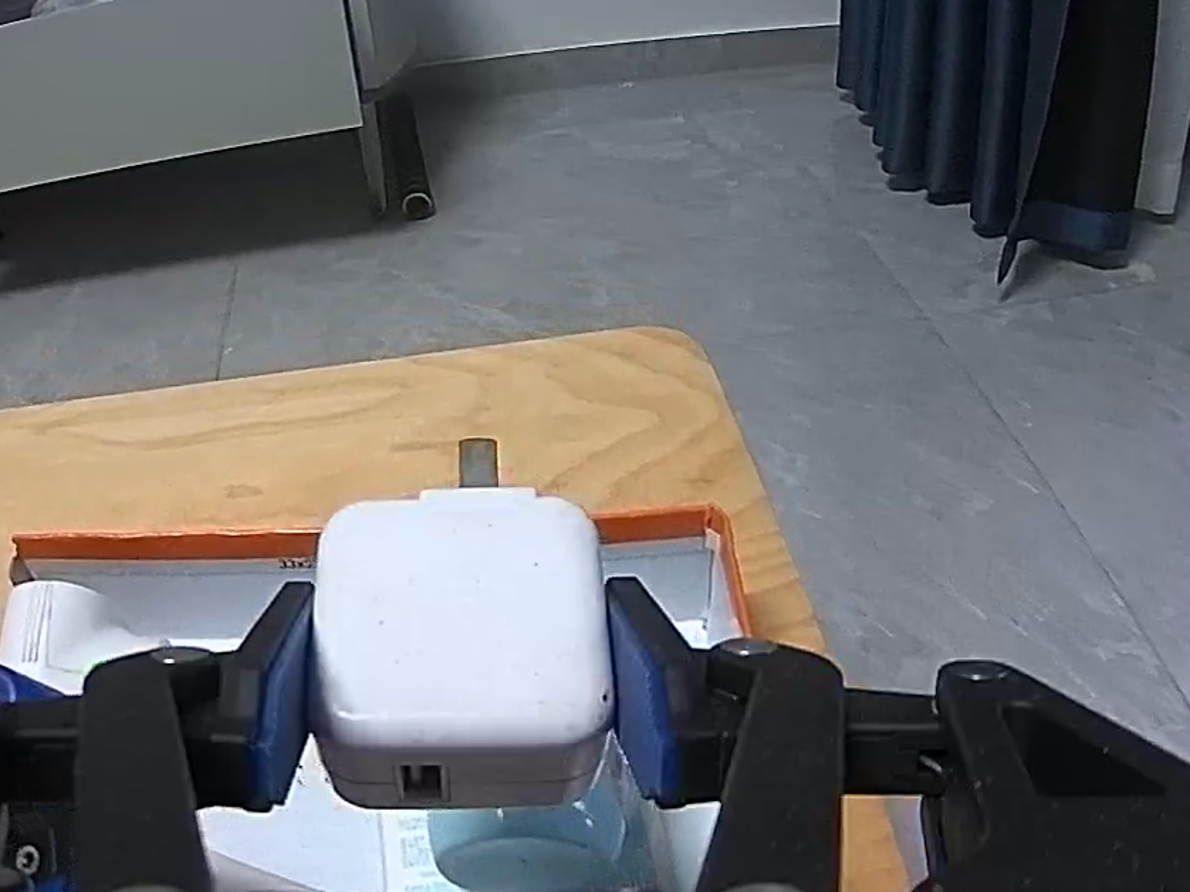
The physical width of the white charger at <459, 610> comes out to 34 mm.
